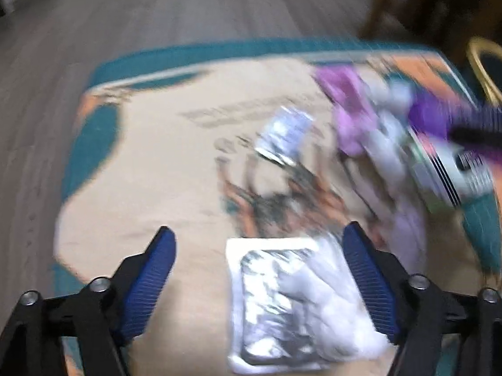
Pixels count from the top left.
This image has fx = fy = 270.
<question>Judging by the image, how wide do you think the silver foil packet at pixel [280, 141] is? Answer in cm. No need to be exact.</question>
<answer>Somewhere near 4 centimeters.</answer>
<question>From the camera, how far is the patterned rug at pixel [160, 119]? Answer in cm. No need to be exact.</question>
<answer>It's 24 centimeters away.</answer>
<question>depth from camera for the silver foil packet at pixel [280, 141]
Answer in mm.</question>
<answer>Around 231 millimeters.</answer>
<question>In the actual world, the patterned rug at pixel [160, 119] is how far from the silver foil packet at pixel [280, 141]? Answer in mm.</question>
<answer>Approximately 114 millimeters.</answer>
